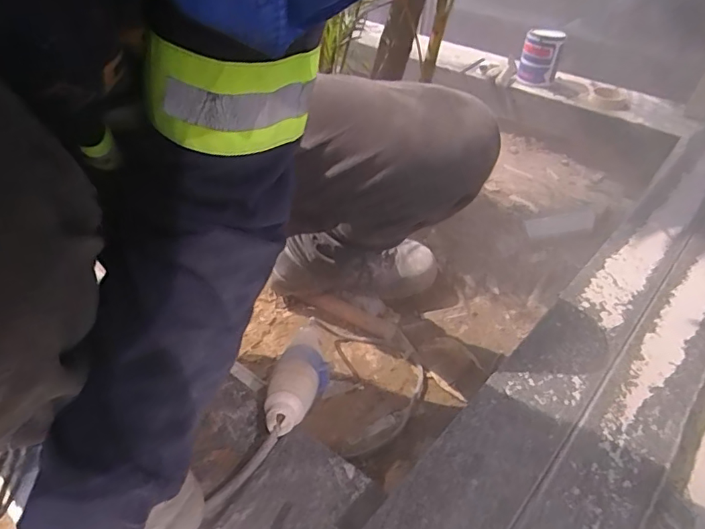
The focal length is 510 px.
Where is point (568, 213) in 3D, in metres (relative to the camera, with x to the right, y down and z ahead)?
(0.486, -0.114, 1.135)

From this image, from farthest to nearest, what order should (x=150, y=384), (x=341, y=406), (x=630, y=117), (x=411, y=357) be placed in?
(x=630, y=117)
(x=411, y=357)
(x=341, y=406)
(x=150, y=384)

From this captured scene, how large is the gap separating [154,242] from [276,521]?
284mm

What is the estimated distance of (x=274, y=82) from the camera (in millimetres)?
256

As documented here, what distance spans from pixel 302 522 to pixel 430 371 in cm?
40.0

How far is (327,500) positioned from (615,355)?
1.159ft

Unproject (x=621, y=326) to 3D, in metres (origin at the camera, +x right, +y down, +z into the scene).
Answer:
(0.323, 0.075, 0.606)

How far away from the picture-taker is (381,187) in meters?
0.453

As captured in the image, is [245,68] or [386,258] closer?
[245,68]

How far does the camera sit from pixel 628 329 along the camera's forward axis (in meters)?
0.605

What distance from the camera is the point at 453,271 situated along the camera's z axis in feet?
3.194

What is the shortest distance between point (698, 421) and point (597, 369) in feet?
0.428

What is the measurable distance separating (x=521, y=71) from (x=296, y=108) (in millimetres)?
1319

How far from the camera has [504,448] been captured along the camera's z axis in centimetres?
47.0

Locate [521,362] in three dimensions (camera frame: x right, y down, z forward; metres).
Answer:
(0.186, 0.108, 0.557)

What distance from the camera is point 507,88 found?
1381 millimetres

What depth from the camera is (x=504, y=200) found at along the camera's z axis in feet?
4.056

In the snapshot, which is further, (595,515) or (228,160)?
(595,515)

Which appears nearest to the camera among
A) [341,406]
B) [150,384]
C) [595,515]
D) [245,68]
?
[245,68]

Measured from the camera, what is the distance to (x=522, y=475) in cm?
45.0

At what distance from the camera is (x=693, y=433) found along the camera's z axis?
541 millimetres

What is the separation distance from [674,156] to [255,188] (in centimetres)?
111.0

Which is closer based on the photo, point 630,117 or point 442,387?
point 442,387
